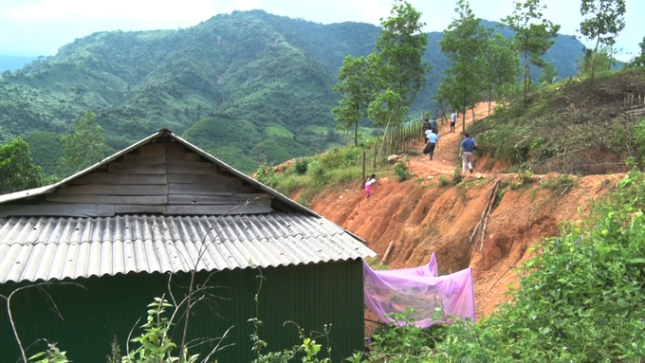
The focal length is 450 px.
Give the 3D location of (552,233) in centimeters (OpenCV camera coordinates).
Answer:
(496, 112, 963)

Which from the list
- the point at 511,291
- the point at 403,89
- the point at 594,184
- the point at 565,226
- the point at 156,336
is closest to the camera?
the point at 156,336

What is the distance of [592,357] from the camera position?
12.5ft

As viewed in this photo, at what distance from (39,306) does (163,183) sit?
2.23 m

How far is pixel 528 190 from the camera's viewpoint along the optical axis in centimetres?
1087

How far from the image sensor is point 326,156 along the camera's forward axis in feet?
79.9

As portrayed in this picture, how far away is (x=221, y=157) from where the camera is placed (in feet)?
166

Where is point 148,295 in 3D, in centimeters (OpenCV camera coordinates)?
(-220, 144, 566)

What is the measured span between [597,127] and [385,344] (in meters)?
10.4

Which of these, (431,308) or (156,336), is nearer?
(156,336)

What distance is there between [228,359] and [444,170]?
11573 millimetres

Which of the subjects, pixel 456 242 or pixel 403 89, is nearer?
pixel 456 242

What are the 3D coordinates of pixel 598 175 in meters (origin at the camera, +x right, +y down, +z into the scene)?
(6.06, -0.12, 9.80)

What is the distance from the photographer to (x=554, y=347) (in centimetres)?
398

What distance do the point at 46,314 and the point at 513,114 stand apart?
2097 centimetres

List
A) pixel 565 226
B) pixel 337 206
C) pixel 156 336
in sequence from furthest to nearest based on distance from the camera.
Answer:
pixel 337 206
pixel 565 226
pixel 156 336

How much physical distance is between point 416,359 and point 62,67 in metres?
90.9

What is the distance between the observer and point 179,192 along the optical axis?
6.80m

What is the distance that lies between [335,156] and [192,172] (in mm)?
16990

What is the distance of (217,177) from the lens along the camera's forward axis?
23.0ft

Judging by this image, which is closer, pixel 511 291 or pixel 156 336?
pixel 156 336

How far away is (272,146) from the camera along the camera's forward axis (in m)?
57.0

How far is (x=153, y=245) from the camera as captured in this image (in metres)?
5.73
